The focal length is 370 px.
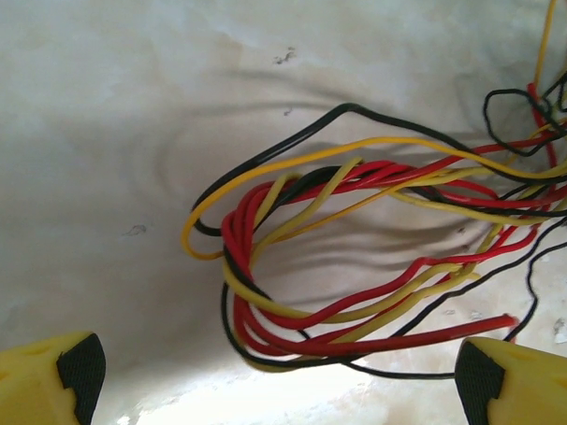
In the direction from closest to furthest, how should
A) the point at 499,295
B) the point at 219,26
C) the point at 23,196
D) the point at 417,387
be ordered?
the point at 23,196 → the point at 219,26 → the point at 417,387 → the point at 499,295

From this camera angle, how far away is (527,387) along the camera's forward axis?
69mm

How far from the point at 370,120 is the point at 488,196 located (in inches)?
2.78

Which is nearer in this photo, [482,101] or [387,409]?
[387,409]

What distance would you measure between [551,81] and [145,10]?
8.03 inches

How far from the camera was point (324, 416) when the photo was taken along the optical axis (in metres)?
0.140

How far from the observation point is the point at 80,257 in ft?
0.369

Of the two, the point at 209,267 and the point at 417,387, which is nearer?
the point at 209,267

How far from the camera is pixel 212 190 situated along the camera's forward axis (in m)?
0.128

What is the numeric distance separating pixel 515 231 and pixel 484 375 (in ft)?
0.401

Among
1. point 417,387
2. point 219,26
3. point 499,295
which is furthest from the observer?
point 499,295

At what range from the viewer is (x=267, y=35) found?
5.48 inches

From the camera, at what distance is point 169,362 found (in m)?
0.121

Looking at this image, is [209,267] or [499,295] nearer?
[209,267]

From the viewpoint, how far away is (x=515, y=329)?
0.180m

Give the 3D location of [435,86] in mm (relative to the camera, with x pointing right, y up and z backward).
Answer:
(69, 57, -168)

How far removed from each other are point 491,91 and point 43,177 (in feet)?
0.641

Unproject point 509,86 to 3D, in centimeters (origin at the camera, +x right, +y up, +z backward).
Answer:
(11.4, 6.3, -18.6)

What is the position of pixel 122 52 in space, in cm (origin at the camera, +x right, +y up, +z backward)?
(-5.3, 5.3, -12.0)

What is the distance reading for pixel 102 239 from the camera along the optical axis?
115 millimetres

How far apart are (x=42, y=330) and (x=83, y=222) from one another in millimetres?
34

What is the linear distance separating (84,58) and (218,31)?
46 millimetres

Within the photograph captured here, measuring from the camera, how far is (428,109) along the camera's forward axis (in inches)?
6.55
